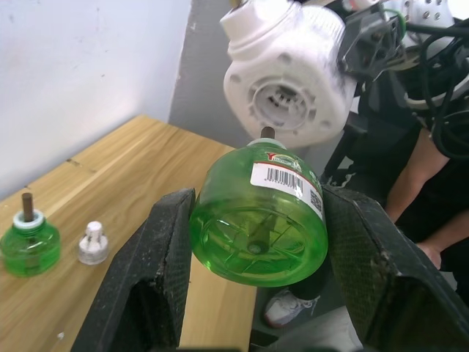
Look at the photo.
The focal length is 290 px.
I'd like the distance from the camera to the small pale cap. Roughly is fine. Say it as you would aloud.
Twenty-seven centimetres.

how long the small pale cap is? Roughly is fine. Say it as you would aloud.
Four centimetres.

